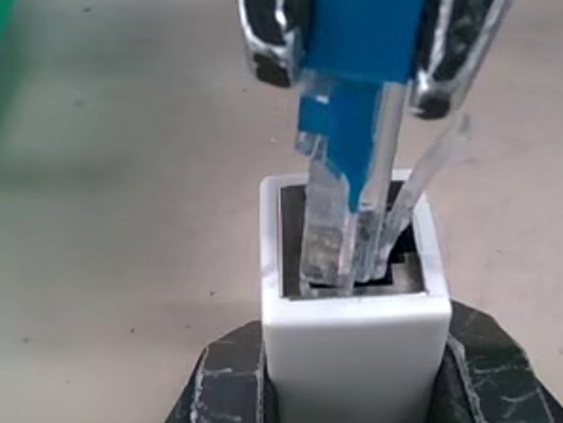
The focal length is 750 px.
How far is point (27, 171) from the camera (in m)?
0.129
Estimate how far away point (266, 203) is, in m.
0.082
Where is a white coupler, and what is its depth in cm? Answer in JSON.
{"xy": [351, 351], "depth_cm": 7.5}
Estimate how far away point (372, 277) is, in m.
0.076
